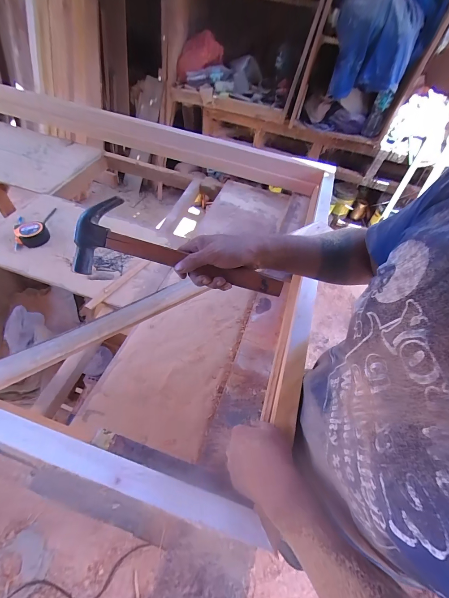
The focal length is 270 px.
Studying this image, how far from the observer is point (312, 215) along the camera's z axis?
87.7 centimetres

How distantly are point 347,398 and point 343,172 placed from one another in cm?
196.2

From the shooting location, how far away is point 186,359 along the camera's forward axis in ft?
1.902

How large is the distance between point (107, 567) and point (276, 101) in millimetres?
2394

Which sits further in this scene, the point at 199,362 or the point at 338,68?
the point at 338,68

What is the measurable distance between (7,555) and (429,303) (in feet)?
4.848

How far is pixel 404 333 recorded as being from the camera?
0.216m

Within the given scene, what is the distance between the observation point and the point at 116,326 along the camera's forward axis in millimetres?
467

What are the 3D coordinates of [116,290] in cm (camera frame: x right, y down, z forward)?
(-27.0, -2.2, 67.5)

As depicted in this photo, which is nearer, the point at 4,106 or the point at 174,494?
the point at 174,494

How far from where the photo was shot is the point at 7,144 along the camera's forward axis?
1.070 meters

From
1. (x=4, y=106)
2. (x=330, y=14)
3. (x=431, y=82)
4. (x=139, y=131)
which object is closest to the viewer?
(x=139, y=131)

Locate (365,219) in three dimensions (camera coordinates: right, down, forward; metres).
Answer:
(1.093, -0.620, 2.089)

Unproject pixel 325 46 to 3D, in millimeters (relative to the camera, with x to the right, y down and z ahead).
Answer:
(544, -1363, 1451)

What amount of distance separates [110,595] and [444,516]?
4.134ft

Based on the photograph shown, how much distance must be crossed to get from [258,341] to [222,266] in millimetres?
244

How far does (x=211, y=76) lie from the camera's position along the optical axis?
172.9 cm

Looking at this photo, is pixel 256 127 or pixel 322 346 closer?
pixel 322 346

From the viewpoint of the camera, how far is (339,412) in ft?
0.973

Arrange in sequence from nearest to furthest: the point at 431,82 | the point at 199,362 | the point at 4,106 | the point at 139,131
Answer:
1. the point at 199,362
2. the point at 139,131
3. the point at 4,106
4. the point at 431,82

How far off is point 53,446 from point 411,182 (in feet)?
7.104

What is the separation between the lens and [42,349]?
0.432 meters

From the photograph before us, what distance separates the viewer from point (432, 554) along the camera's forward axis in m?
0.162
